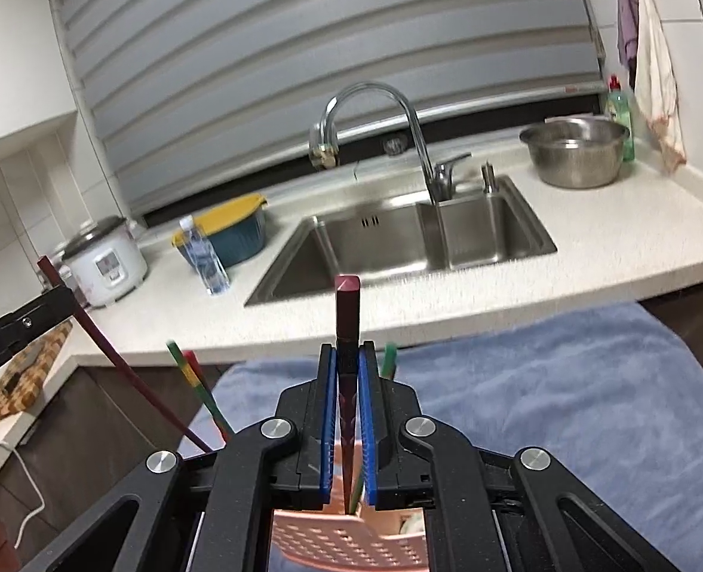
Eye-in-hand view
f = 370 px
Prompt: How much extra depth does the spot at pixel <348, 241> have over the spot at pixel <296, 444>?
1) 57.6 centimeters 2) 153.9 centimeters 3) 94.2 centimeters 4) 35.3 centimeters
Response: 3) 94.2 centimeters

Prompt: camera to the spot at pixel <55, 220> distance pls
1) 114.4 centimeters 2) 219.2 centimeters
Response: 1) 114.4 centimeters

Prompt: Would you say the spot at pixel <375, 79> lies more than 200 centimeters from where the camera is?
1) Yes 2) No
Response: 2) No

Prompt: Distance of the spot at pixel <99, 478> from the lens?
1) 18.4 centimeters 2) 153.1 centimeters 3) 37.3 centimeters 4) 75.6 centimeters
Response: 4) 75.6 centimeters

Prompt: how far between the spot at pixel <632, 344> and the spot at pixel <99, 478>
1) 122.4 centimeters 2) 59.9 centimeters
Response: 1) 122.4 centimeters

